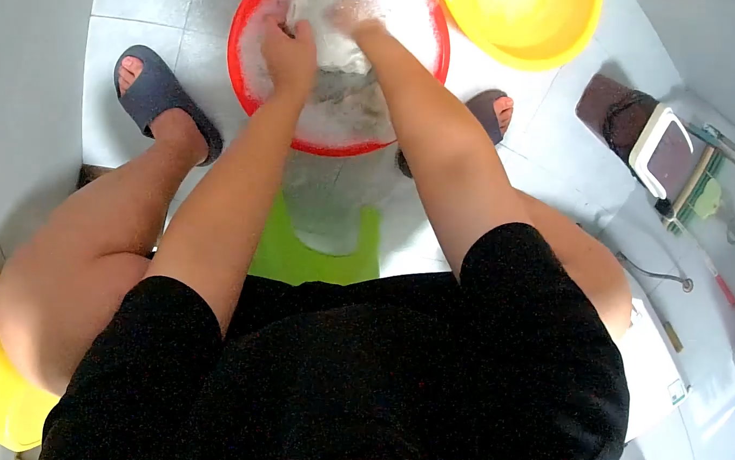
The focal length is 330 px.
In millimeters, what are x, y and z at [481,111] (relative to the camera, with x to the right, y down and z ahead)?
(264, -262, 693)

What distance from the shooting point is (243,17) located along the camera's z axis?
396mm

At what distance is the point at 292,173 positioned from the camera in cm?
75.4

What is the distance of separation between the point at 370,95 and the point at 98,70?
1.786ft

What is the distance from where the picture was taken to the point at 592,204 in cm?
99.5

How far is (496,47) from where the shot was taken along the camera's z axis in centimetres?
51.2

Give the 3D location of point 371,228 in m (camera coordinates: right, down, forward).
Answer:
(0.008, -0.003, 0.794)

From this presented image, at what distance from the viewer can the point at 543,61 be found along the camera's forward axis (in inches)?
21.08

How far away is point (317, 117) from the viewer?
1.780 feet

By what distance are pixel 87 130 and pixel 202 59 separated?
0.32 metres

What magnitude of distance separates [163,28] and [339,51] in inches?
13.08

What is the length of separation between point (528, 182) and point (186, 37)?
0.87 m

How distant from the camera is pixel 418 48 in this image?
0.49 m

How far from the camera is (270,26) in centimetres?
40.4

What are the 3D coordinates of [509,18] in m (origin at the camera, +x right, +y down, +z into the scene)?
(0.279, -0.381, 0.485)

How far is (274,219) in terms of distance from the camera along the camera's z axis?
0.67 meters
